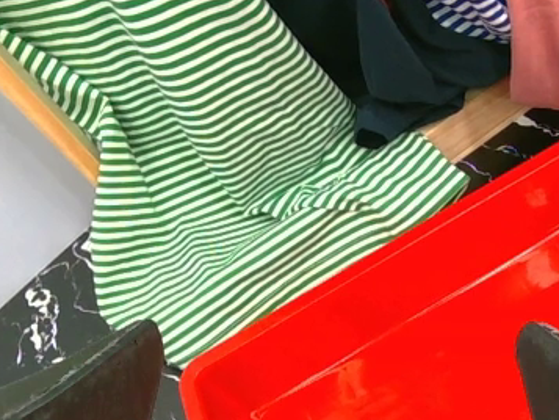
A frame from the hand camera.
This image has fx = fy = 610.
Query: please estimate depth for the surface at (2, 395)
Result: 99 millimetres
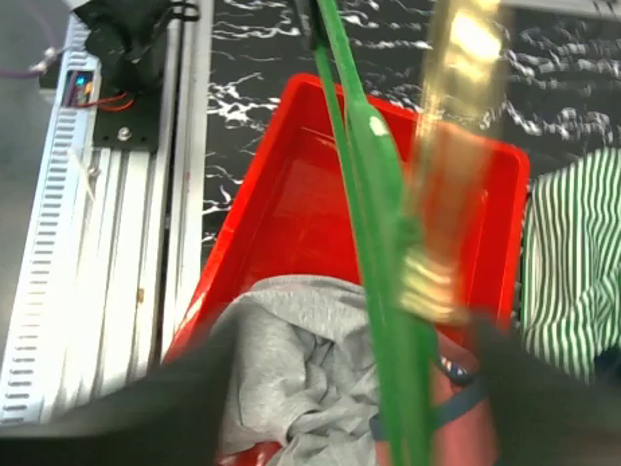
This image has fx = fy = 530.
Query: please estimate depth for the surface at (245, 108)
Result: 672 millimetres
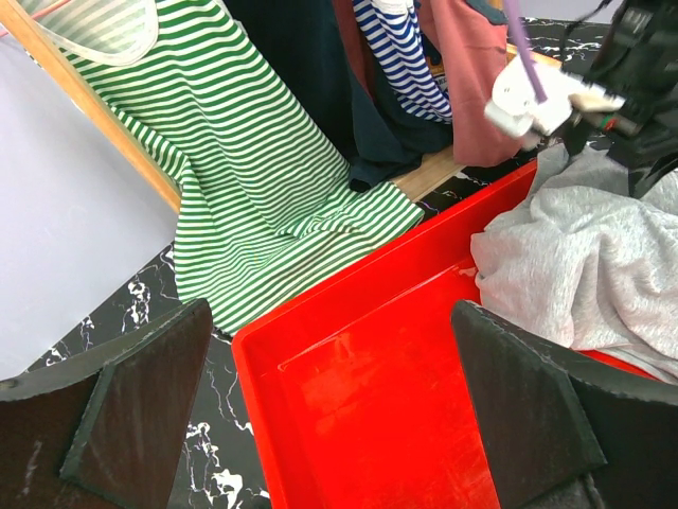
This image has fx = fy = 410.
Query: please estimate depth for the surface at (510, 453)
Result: 103 millimetres
